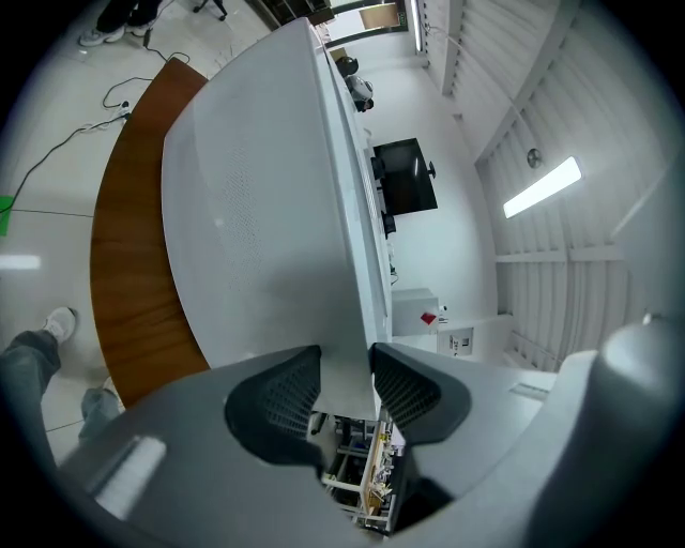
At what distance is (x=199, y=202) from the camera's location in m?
0.096
